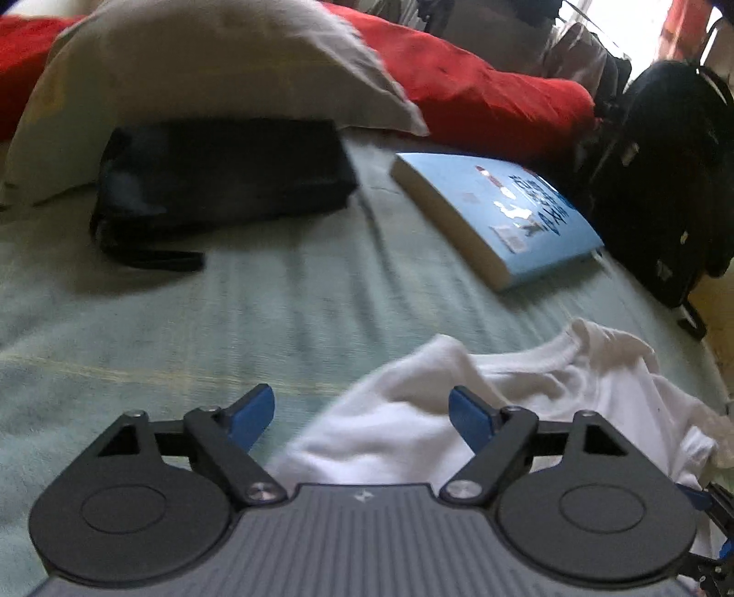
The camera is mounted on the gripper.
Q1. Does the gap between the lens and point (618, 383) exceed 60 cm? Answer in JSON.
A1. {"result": false}

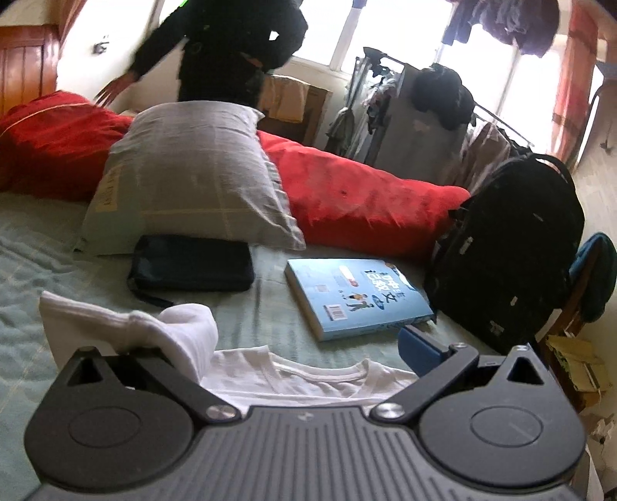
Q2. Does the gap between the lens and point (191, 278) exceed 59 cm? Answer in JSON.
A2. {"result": false}

